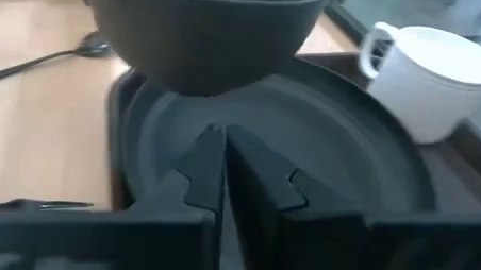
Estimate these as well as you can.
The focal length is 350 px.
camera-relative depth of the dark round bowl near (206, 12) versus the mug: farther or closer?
closer
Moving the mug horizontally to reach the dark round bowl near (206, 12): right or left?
left
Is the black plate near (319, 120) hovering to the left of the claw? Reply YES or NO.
NO.
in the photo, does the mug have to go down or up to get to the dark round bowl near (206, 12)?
up
